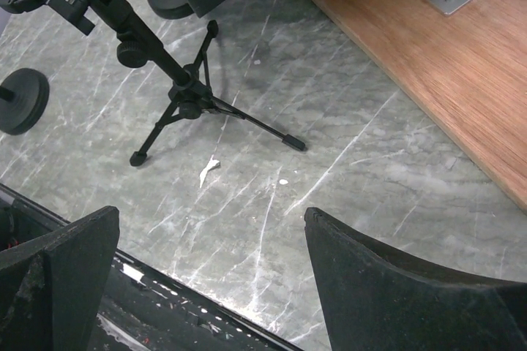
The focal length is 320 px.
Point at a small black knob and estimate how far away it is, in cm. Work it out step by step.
Pixel: (131, 54)
Endpoints: (117, 54), (146, 54)
Size in pixels = 146 − 117 = 29 px
Physical size ≈ 1.9 cm
Depth = focal length × physical size / size in pixels = 320 × 1.9 / 29 = 21.0 cm
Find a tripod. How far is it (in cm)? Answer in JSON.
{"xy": [194, 99], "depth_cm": 30.7}
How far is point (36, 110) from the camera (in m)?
0.471
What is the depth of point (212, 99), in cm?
30.5
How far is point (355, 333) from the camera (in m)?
0.092
